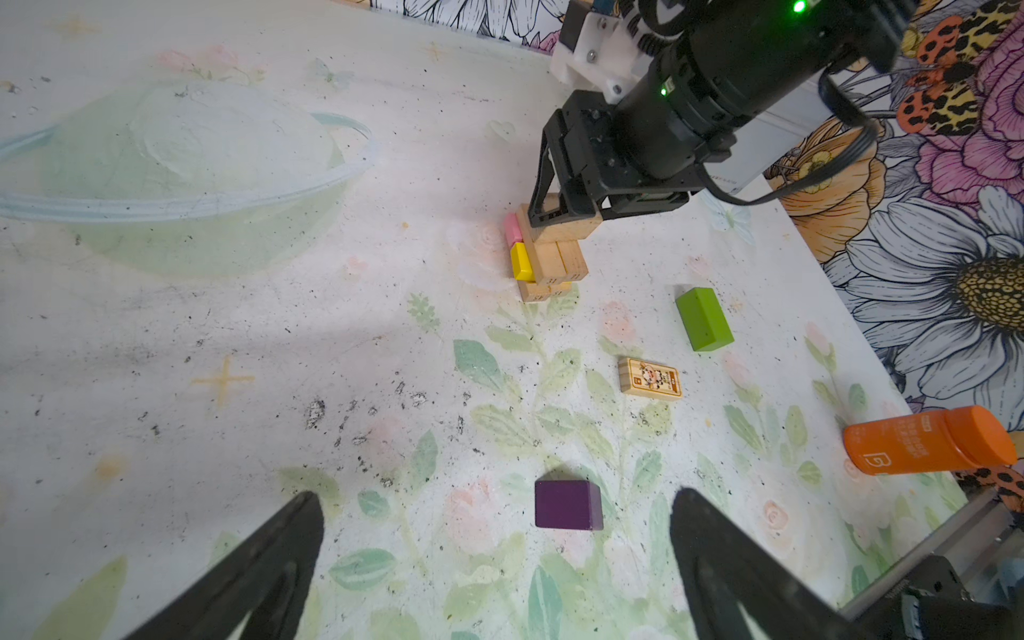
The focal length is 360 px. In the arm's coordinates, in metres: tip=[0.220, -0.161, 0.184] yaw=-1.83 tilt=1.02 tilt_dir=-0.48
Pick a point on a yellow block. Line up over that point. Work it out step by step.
Yellow block: at (520, 262)
Spot straight below the gripper: (405, 525)
Gap right in the picture ≈ 0.074 m
Gap up in the picture ≈ 0.193 m
Picture right, in the arm's axes = (cos(yaw), sin(yaw)) = (cos(-1.83), sin(-1.83)) = (-0.256, -0.967)
Picture up, in the arm's axes = (-sin(yaw), cos(yaw)) = (0.967, -0.256)
Move = gap right × picture right + gap up × picture up = 0.074 × (-0.256, -0.967) + 0.193 × (0.967, -0.256) = (0.168, -0.121) m
Goal = tip + move = (0.220, -0.161) + (0.168, -0.121) = (0.388, -0.282) m
Length of the move = √(0.168² + (-0.121)²) = 0.207 m
Lined up before the move (within 0.02 m)? 0.207 ≥ 0.02, so no
